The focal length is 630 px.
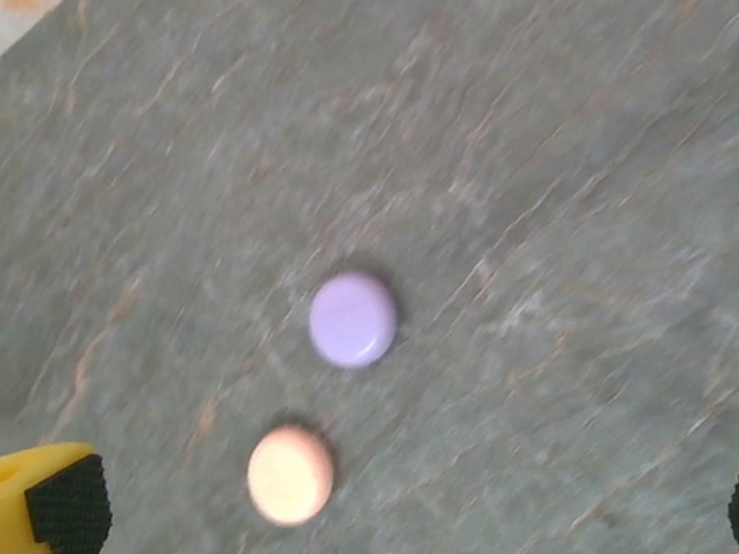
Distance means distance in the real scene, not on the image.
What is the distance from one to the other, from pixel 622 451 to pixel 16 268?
1.439ft

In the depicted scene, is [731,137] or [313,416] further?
[313,416]

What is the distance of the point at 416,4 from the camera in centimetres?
34.6

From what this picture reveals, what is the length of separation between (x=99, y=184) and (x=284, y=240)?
166 mm

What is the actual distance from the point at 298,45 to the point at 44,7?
245 mm

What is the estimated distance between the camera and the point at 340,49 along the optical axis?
14.47 inches

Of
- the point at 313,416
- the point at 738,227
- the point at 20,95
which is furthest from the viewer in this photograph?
the point at 20,95

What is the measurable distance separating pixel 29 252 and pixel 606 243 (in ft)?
1.348

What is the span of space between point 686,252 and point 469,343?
0.113 metres

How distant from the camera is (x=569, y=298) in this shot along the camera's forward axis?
0.298 metres

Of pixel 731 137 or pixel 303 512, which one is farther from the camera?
pixel 303 512

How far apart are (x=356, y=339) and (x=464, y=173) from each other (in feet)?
0.338

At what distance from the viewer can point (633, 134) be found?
0.288 meters

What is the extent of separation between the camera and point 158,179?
1.403 feet

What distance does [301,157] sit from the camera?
375mm

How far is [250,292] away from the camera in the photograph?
0.386 m

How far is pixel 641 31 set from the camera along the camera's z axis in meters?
0.288

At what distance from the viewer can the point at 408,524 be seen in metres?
0.330

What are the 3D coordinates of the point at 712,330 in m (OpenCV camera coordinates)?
(0.151, 0.024, 0.268)

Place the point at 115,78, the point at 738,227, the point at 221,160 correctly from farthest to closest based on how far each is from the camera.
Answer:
the point at 115,78
the point at 221,160
the point at 738,227

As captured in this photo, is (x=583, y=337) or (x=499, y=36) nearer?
(x=583, y=337)

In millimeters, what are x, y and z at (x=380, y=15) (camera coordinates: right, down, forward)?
(6, -152, 356)

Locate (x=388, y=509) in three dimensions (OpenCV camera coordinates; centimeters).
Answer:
(1.1, 12.1, 33.6)
